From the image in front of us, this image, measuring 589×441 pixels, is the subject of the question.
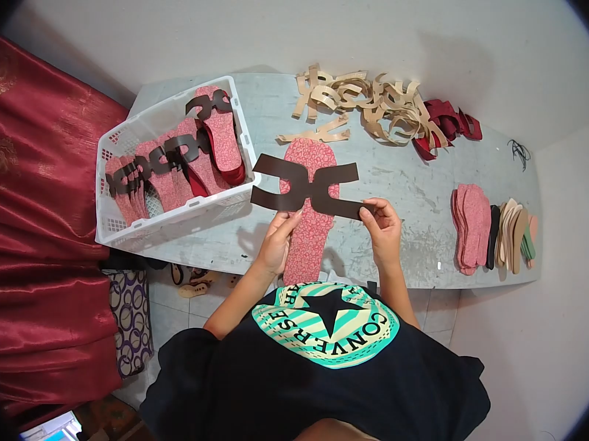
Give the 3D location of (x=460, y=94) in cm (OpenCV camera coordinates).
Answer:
(62.1, -47.0, 57.5)

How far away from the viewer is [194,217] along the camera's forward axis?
60.3 centimetres

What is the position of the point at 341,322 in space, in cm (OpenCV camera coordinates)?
(5.5, 12.2, 24.7)

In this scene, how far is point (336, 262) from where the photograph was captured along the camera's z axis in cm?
59.5

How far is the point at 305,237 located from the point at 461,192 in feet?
1.892

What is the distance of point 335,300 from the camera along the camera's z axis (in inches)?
11.15

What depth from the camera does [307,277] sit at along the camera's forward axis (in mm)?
371

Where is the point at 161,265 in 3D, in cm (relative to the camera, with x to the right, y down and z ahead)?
(-84.9, 28.7, 124.6)

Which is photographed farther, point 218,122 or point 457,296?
point 457,296

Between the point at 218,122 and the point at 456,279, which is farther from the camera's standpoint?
the point at 456,279

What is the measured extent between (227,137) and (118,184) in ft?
1.129

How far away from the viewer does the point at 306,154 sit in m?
0.305

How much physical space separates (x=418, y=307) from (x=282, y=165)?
4.792 feet

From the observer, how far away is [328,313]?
26.1cm

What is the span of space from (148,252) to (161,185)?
223 millimetres

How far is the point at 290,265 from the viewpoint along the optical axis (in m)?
0.361

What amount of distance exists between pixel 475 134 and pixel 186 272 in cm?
165.5

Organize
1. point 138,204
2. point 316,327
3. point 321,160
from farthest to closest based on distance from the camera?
point 138,204
point 321,160
point 316,327

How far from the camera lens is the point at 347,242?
0.609 metres

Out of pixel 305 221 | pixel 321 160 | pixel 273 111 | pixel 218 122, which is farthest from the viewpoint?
pixel 273 111

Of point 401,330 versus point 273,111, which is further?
point 273,111

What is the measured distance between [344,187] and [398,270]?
1.112 feet

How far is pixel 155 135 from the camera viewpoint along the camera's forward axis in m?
0.574
